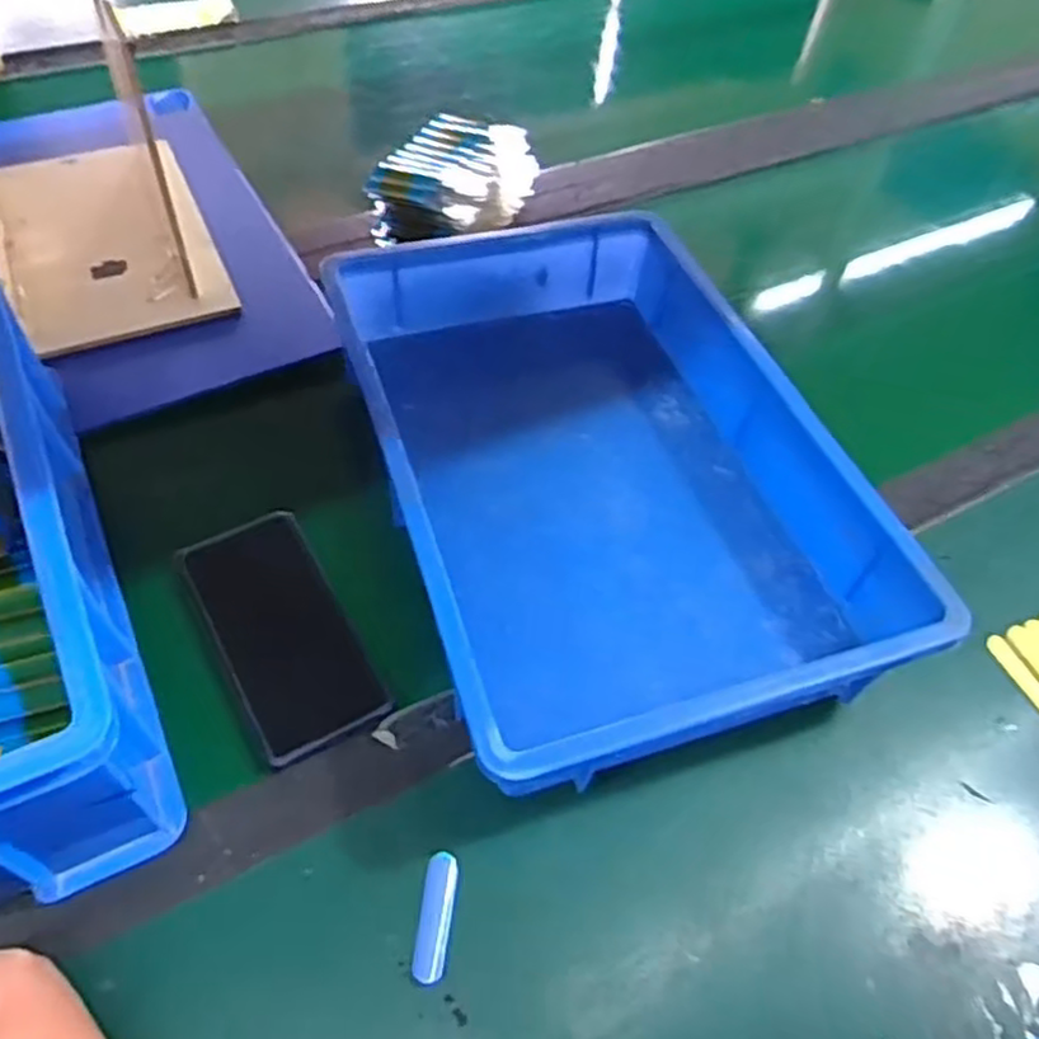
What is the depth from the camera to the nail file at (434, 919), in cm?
43.7
